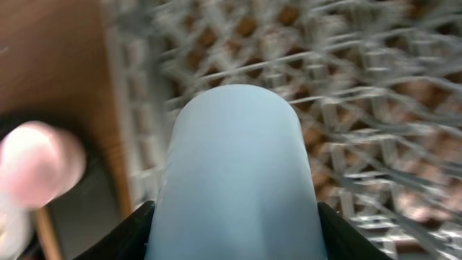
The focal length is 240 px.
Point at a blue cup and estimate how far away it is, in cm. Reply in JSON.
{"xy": [238, 173], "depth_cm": 7.6}
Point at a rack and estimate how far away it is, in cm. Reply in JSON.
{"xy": [361, 108], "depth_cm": 26.9}
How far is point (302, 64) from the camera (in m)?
0.29
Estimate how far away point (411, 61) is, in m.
0.26
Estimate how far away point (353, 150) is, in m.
0.27
